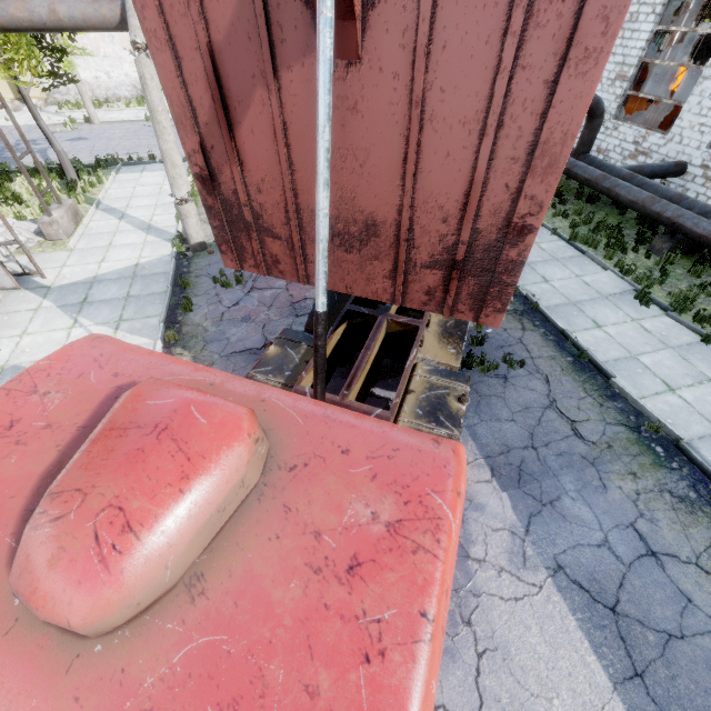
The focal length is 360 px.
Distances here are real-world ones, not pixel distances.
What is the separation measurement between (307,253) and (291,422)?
2138 millimetres

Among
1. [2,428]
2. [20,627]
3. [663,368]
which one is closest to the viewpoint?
[20,627]

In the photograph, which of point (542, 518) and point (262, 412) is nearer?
point (262, 412)

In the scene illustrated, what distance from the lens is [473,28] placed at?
2.00m

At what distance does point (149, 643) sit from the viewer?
4.25 ft

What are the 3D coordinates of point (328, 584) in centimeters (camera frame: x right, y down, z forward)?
(-11, 92, 142)

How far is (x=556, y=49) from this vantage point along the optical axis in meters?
1.95

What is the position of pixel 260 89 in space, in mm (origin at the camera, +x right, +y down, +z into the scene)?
(-700, -1960, 2619)

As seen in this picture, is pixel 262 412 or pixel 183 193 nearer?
pixel 262 412

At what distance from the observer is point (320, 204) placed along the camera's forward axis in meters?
2.58

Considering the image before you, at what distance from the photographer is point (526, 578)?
187 inches

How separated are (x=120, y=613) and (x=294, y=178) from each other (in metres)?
3.03

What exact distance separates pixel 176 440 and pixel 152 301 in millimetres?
8749

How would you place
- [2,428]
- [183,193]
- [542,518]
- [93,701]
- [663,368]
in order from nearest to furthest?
[93,701]
[2,428]
[542,518]
[663,368]
[183,193]

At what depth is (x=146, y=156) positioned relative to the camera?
56.3 feet

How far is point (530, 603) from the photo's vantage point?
4543 mm

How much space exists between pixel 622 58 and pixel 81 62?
31.8 m

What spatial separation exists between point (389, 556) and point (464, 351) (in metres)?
6.78

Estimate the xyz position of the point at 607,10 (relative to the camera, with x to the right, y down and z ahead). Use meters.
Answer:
(1.25, -1.71, 1.77)

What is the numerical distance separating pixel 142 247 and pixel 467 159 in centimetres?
1133

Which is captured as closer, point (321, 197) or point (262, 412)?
point (262, 412)

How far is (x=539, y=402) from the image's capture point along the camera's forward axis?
6.84 m

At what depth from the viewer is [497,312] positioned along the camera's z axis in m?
3.28
